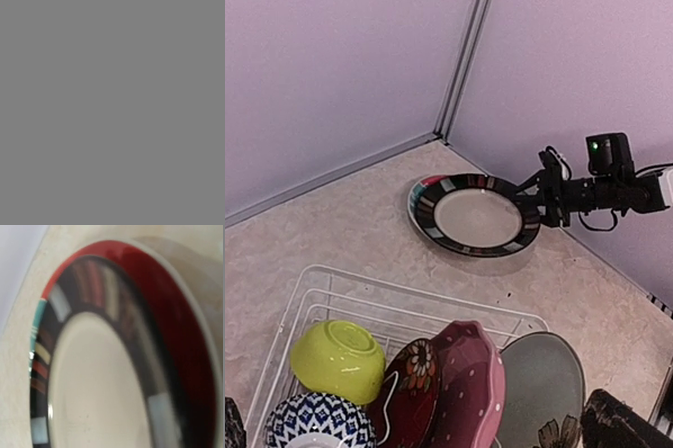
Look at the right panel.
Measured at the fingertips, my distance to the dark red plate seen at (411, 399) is twelve inches.
